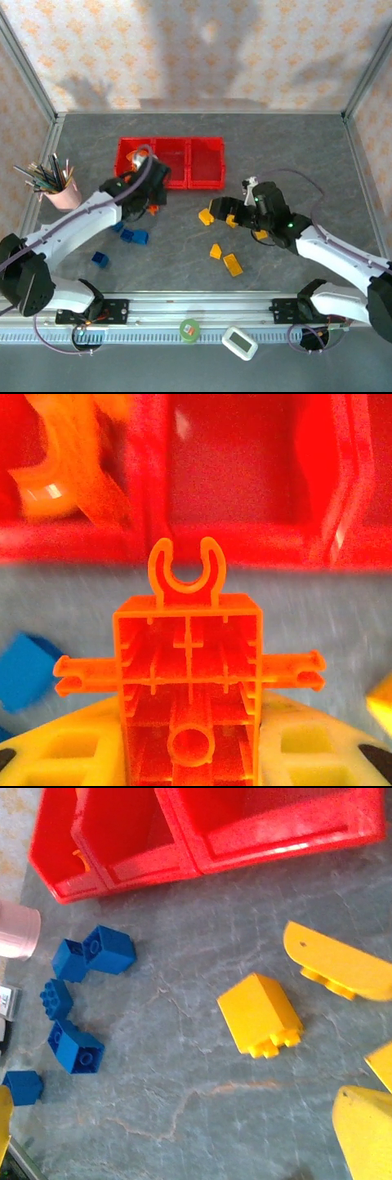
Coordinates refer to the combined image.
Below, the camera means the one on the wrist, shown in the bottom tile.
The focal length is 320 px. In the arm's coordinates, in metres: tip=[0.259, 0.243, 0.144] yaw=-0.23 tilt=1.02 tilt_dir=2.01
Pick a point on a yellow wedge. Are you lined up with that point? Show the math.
Yellow wedge: at (260, 1013)
Spot straight below the gripper: (334, 1086)
Offset right in the image ~ -0.023 m
Offset up in the image ~ 0.042 m
Image right, in the arm's axes = (cos(yaw), sin(yaw)) = (cos(-0.23), sin(-0.23)) = (0.974, -0.228)
Image up, in the arm's axes = (-sin(yaw), cos(yaw)) = (0.228, 0.974)
Move = offset right * image right + offset up * image up = -0.023 * (0.974, -0.228) + 0.042 * (0.228, 0.974) = (-0.013, 0.046) m
Target = tip + move = (0.259, 0.243) + (-0.013, 0.046) = (0.246, 0.289) m
Distance to move = sqrt((-0.013)**2 + 0.046**2) = 0.048 m
Lined up (within 0.02 m)? 0.048 >= 0.02, so no
